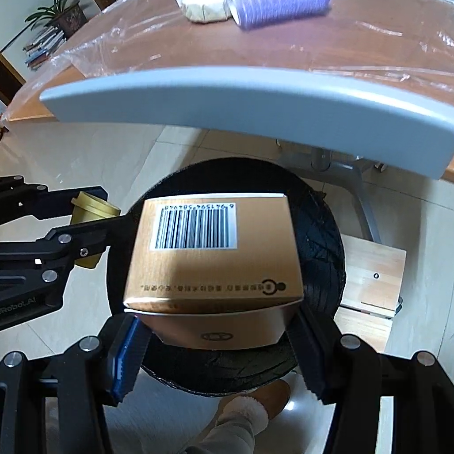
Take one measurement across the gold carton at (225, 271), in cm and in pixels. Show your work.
Actual size ≈ 5.6 cm
Edge pixels: (128, 273), (300, 270)
Size in the image = √((300 − 128)² + (273 − 270)²) = 172 px
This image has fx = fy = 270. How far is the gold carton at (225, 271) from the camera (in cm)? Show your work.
Depth = focal length × actual size / size in the image = 270 × 5.6 / 172 = 8.8 cm
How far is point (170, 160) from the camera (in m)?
1.244
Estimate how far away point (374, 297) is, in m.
0.385
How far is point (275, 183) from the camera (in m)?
0.266
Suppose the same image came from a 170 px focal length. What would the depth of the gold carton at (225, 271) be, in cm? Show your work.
Depth = focal length × actual size / size in the image = 170 × 5.6 / 172 = 5.5 cm
